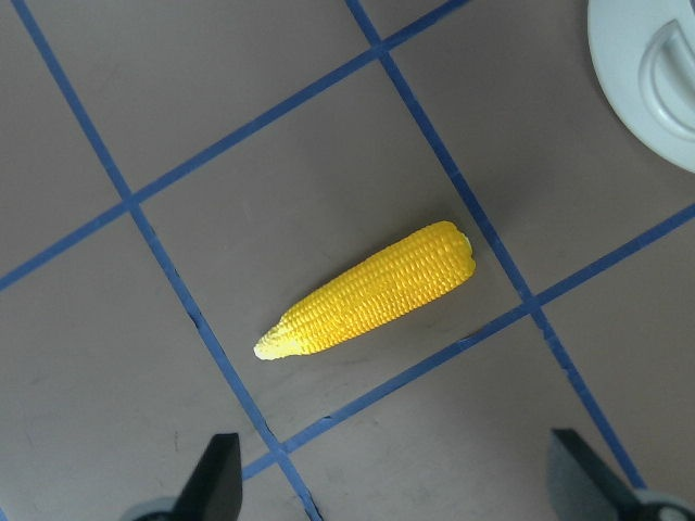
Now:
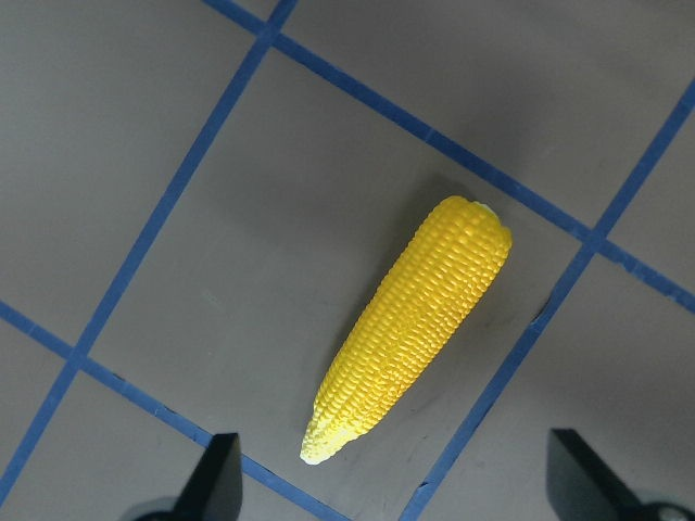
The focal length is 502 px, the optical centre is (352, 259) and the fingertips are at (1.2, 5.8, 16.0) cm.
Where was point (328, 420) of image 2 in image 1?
[287, 330]
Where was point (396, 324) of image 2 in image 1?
[367, 286]
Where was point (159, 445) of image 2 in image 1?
[156, 293]
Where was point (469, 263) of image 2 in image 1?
[437, 269]
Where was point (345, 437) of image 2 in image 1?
[292, 349]
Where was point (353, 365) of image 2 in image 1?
[324, 300]
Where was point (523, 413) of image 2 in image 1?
[423, 401]
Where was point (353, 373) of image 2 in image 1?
[321, 305]
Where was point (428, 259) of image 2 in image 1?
[410, 254]
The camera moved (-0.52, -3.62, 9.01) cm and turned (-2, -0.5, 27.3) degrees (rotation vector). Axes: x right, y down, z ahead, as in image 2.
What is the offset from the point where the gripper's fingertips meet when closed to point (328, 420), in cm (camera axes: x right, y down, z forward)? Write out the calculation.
Match in image 1: (287, 330)
Lens distortion: small
With the camera's turn undone = (287, 330) rotated by (2, 0.5, -27.3) degrees = (327, 334)
Shift in y = 334 - 420 = -86 px
Pixels from centre = 334 - 259 = 75 px
Depth = (focal length · move down - pixels from centre · move ahead) / shift = (502 · (-3.62) - 75 · 9.01) / (-86) = (-1817.24 - 675.75) / (-86) = -2492.99 / (-86) = 29.0 cm
Right of the camera = (x - centre x) · depth / focal length = (328 - 352) · 29.0 / 502 = -1.4 cm
Down from the camera = (y - centre y) · depth / focal length = (420 - 259) · 29.0 / 502 = 9.3 cm
From the fingertips = (right, down, depth) - fingertips = (-1.4, 9.3, 29.0) - (1.2, 5.8, 16.0) = (-2.6, 3.5, 13.0) cm
Would the fingertips close on that exact spot? no
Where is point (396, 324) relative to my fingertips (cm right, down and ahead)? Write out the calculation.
Match in image 1: (367, 286)
Lens distortion: small
With the camera's turn undone = (367, 286) rotated by (2, 0.5, -27.3) degrees = (378, 258)
Shift in y = 258 - 324 = -66 px
Pixels from centre = 258 - 259 = -1 px
Depth = (focal length · move down - pixels from centre · move ahead) / shift = (502 · (-3.62) - (-1) · 9.01) / (-66) = (-1817.24 - (-9.01)) / (-66) = -1808.23 / (-66) = 27.4 cm
Right of the camera = (x - centre x) · depth / focal length = (396 - 352) · 27.4 / 502 = 2.4 cm
Down from the camera = (y - centre y) · depth / focal length = (324 - 259) · 27.4 / 502 = 3.5 cm
From the fingertips = (right, down, depth) - fingertips = (2.4, 3.5, 27.4) - (1.2, 5.8, 16.0) = (1.2, -2.3, 11.4) cm
Would the fingertips close on that exact spot? no
